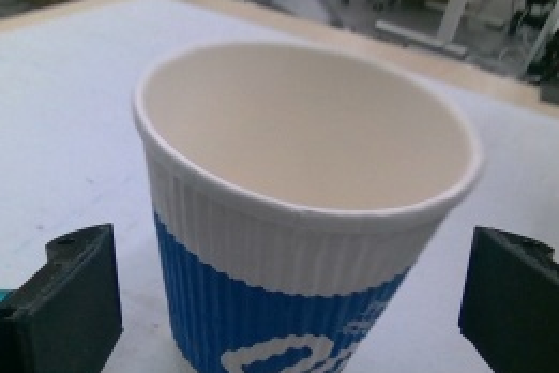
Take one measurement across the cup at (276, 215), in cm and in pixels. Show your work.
Real size ≈ 6.7 cm
Edge pixels: (136, 116), (391, 297)
Size in the image = √((391 − 136)² + (297 − 116)²) = 313 px
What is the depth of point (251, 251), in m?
0.087
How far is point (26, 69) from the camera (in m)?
0.308
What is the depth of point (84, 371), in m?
0.086
